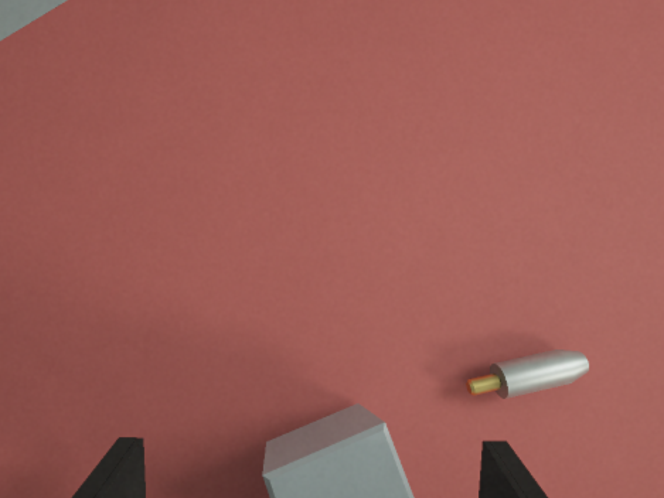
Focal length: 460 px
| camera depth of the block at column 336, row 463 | 11 centimeters |
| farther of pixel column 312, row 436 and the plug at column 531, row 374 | the plug at column 531, row 374 |
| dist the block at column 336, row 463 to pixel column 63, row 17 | 19 centimeters |
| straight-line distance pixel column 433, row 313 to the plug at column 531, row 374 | 4 centimeters |
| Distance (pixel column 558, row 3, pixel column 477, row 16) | 4 centimeters |
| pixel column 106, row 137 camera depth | 17 centimeters |
